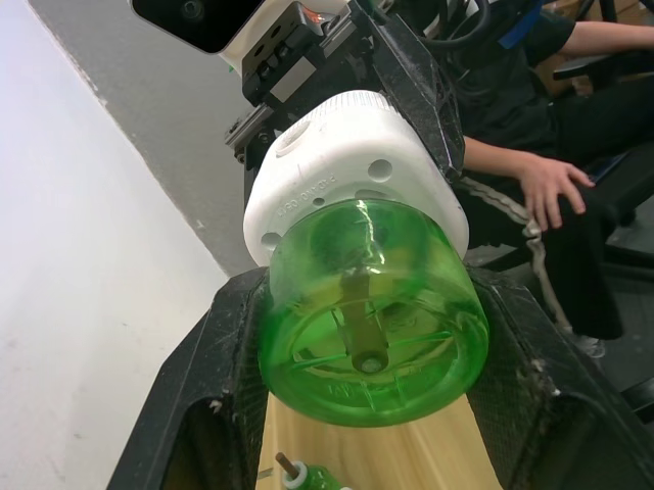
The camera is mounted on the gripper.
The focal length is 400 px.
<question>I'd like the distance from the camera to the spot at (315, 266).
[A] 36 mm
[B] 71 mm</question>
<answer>B</answer>
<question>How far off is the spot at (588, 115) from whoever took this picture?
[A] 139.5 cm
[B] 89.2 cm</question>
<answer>B</answer>
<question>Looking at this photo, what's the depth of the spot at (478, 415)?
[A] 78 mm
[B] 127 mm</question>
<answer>A</answer>
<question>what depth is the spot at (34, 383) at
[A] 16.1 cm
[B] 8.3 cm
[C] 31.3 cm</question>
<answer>C</answer>
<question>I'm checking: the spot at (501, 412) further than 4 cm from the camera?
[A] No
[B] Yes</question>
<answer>B</answer>
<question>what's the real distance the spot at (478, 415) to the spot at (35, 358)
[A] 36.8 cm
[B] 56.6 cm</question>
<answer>A</answer>
